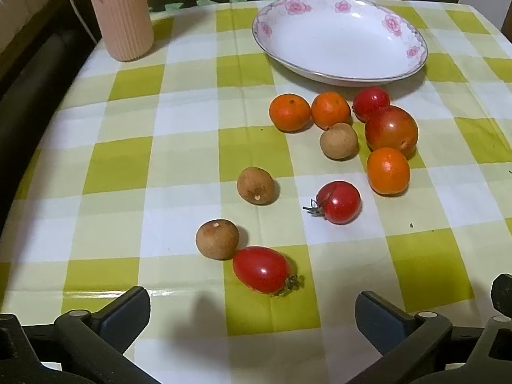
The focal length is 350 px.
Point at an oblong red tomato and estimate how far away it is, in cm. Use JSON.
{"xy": [261, 268], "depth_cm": 18.9}
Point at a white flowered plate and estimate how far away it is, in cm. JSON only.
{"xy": [330, 38], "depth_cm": 33.8}
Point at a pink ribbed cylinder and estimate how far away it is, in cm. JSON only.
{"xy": [121, 4], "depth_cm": 27.7}
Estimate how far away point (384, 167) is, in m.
0.22
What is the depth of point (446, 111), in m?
0.29
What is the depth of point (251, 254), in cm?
19.4
